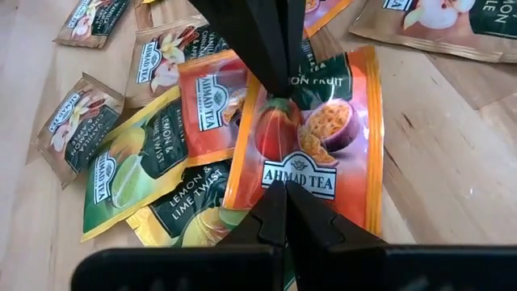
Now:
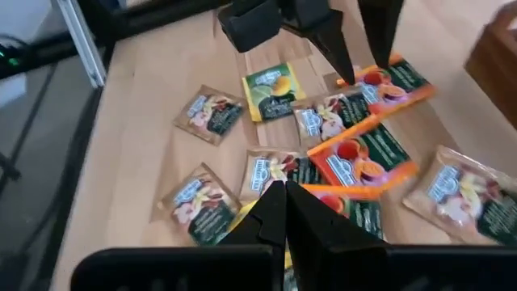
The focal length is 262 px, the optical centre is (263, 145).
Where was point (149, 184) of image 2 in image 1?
[27, 120]
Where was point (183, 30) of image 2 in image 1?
out of view
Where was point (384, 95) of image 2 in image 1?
out of view
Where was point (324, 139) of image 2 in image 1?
out of view
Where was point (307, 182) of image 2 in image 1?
[209, 47]
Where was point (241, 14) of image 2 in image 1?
moved
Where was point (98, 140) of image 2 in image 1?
out of view
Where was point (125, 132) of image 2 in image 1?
[4, 73]
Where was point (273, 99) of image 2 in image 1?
out of view
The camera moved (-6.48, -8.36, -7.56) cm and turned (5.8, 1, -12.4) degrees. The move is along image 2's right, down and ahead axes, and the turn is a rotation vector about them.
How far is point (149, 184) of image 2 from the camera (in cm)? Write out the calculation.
Match in image 1: (27, 120)
Lens distortion: small
Without the rotation = (27, 120) rotated by (-5.8, -1, 12.4) degrees = (30, 96)
Shift in x = 30 − 149 = -119 px
Pixels from centre = 30 − 263 = -233 px
Depth = (focal length × move right − pixels from centre × move ahead) ÷ shift = (262 × (-6.48) − (-233) × (-7.56)) ÷ (-119) = (-1697.76 − 1761.48) ÷ (-119) = -3459.24 ÷ (-119) = 29.1 cm
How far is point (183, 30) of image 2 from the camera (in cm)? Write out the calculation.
Match in image 1: out of view, so can't triangulate
Depth by eye ≈ 43.2 cm
